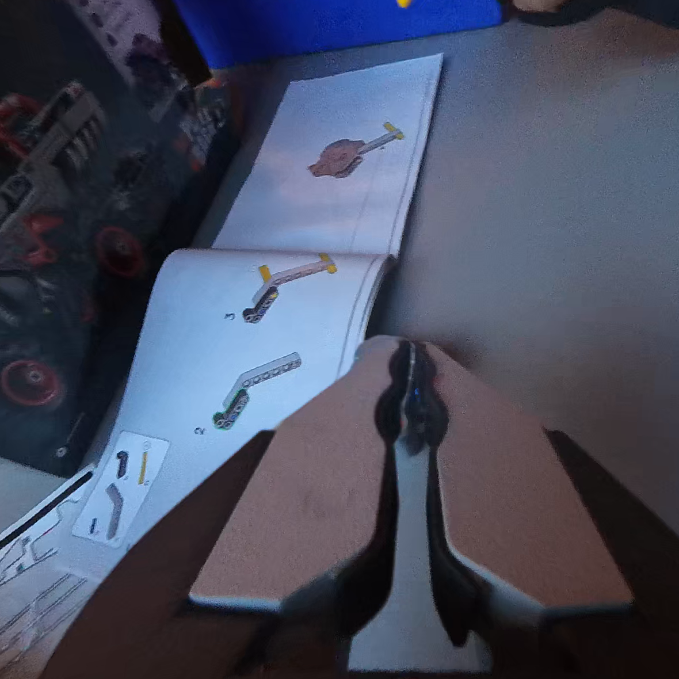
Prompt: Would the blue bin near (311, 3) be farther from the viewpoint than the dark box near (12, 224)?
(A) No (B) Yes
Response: B

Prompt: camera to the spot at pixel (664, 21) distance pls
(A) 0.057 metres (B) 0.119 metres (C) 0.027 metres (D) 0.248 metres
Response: D

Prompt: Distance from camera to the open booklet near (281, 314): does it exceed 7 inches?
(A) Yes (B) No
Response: A

